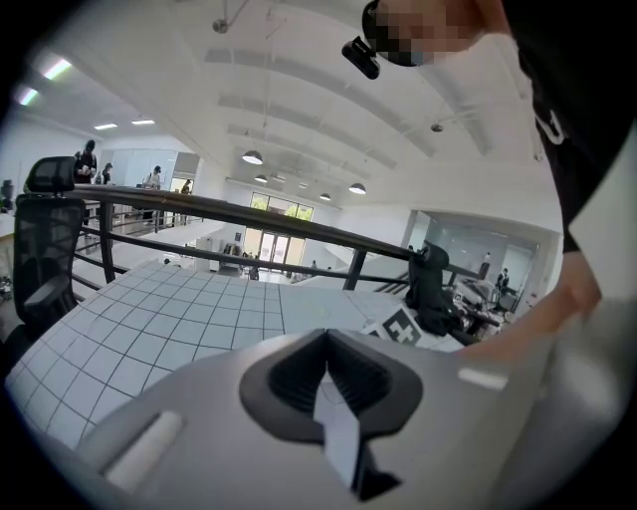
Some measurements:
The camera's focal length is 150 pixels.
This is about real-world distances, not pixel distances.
Operator: Calculate the distance from the point at column 190, row 232 to the point at column 370, row 206.
Robot: approximately 6.04 meters
Operator: nearer the camera? the point at column 300, row 290 or the point at column 190, row 232
Robot: the point at column 300, row 290
Operator: please estimate depth for the point at column 370, row 206
Robot: approximately 5.22 meters
Operator: Does the point at column 311, row 115 appear deeper in the image than the point at column 392, row 304?
Robot: yep
Operator: which one is more distant the point at column 232, row 146 or the point at column 406, row 139
Robot: the point at column 232, row 146
